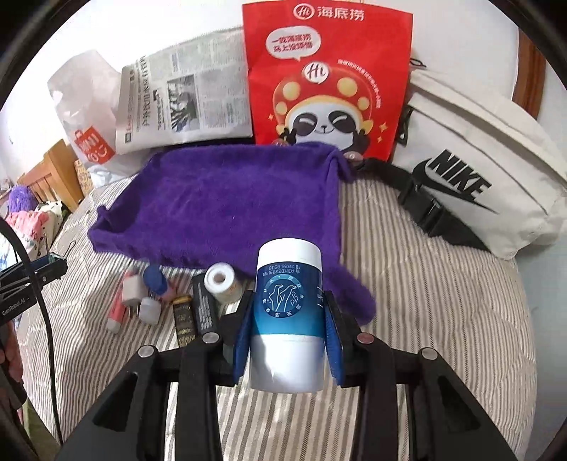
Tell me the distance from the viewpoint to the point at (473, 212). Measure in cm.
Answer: 21.5 cm
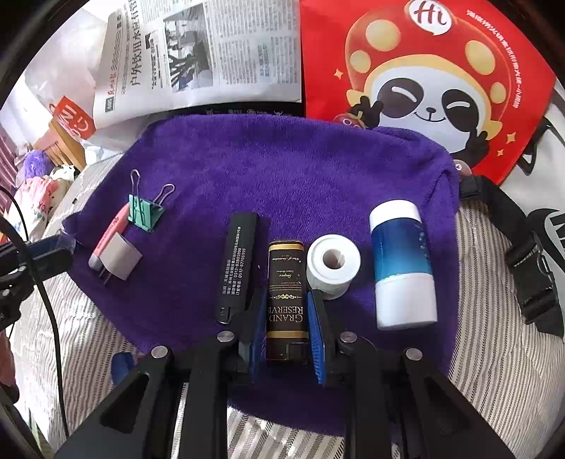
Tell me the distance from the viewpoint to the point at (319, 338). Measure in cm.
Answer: 8.1 cm
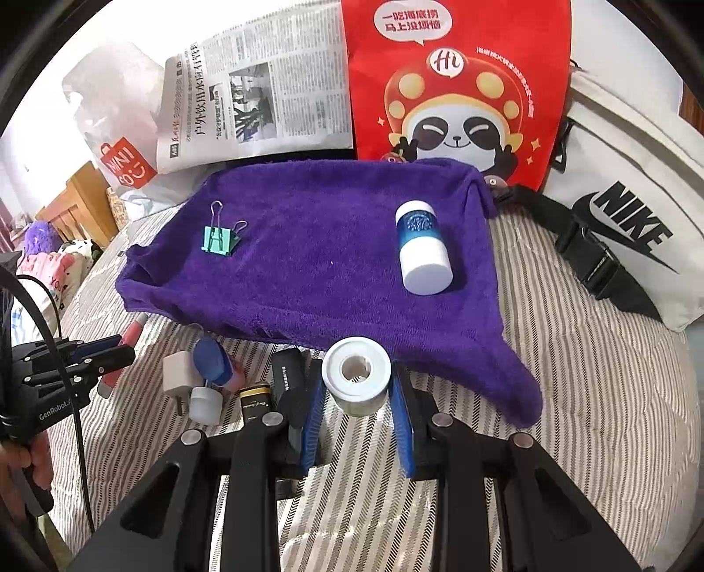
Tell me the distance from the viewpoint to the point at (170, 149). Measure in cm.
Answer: 25.2 cm
